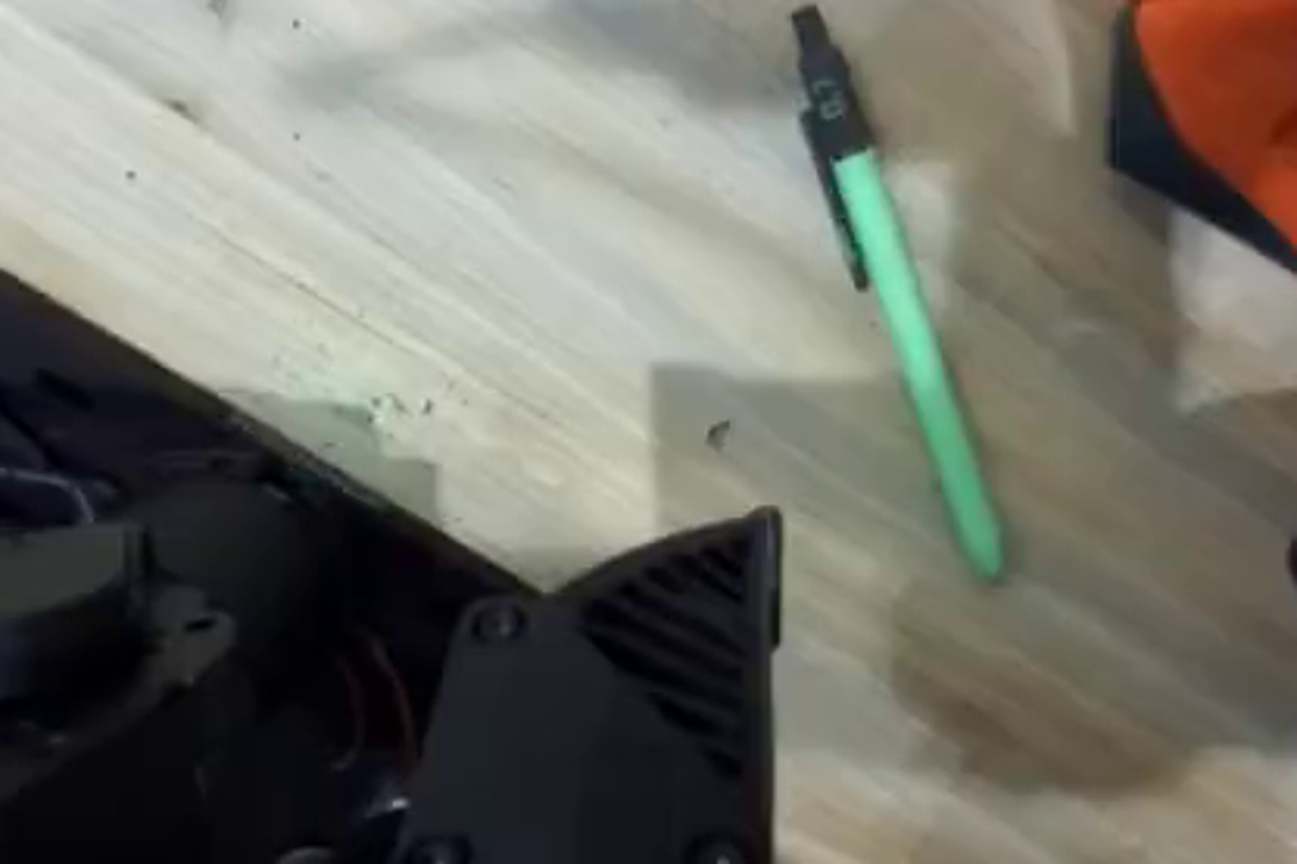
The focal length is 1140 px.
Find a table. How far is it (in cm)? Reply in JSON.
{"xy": [356, 201], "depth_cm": 27.9}
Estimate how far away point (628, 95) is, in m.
0.27
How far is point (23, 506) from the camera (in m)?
0.27
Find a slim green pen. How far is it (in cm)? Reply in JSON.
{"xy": [908, 341], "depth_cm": 27.9}
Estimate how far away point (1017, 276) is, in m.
0.28
